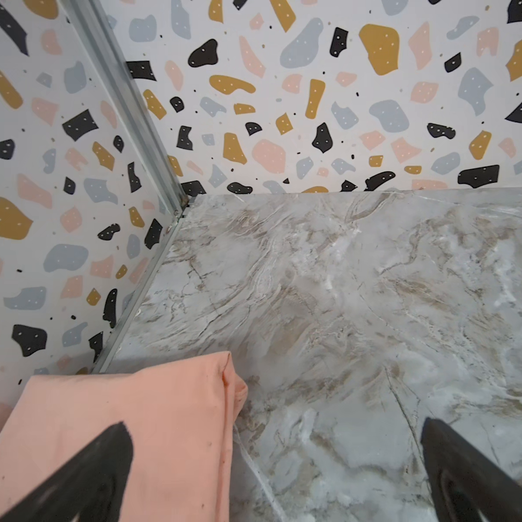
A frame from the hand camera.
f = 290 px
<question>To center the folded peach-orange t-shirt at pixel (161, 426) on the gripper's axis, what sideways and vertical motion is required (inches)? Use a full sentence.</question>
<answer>To center the folded peach-orange t-shirt at pixel (161, 426) on the tool axis, the gripper moves 3.8 in to the left and 5.3 in down.</answer>
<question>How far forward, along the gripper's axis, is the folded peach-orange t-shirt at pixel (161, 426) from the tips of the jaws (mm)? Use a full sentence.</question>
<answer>Along the gripper's pointing direction, the folded peach-orange t-shirt at pixel (161, 426) lies ahead of the fingertips by 110 mm.</answer>
